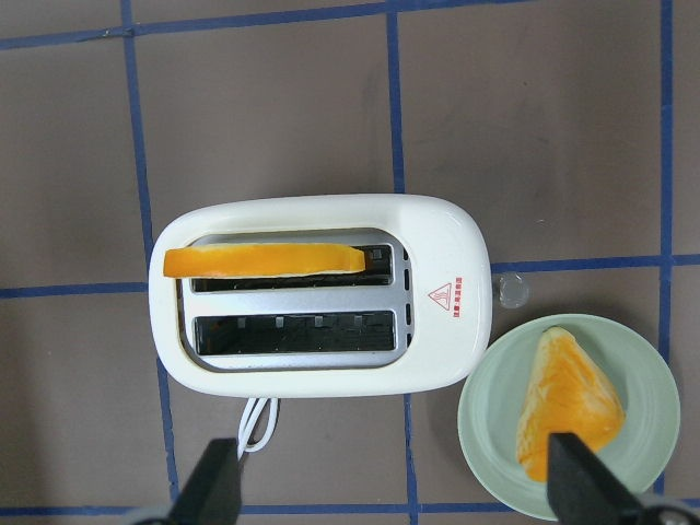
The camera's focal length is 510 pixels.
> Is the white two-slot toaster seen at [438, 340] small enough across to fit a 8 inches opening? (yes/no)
yes
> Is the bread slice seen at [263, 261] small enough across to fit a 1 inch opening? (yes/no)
yes
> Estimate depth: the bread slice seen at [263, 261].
22.0 centimetres
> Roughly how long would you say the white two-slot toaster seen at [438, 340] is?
21.9 centimetres
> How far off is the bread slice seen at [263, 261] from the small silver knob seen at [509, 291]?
18.3 centimetres
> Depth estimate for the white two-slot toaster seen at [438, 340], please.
31.6 centimetres
